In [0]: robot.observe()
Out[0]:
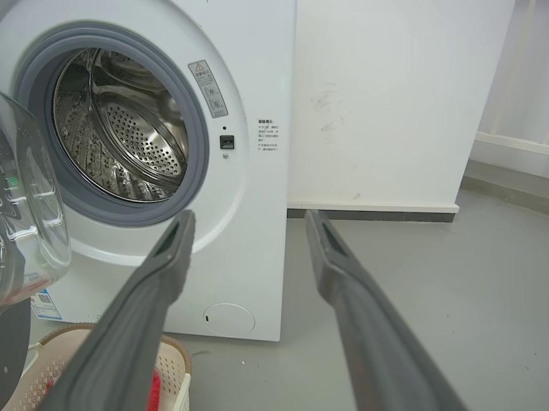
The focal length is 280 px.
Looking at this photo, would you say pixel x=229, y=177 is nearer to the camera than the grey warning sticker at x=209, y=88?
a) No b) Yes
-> a
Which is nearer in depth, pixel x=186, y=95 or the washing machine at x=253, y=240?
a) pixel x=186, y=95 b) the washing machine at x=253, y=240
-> a
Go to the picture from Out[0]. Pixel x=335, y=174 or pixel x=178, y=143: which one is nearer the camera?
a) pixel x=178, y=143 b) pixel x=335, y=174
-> a
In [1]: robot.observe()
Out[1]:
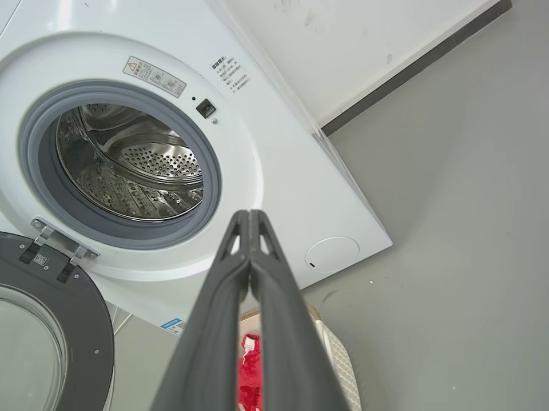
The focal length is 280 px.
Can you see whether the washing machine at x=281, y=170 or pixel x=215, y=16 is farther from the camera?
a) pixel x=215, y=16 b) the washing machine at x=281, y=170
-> b
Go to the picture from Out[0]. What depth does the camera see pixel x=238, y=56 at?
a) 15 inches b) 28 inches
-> a
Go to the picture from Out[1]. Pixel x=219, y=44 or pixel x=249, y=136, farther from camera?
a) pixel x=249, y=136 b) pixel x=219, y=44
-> a
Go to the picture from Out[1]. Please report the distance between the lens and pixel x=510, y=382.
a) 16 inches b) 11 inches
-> a
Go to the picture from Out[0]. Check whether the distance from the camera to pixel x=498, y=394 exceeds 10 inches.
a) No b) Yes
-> b
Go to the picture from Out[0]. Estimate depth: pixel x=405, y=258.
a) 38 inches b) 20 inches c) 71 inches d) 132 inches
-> a
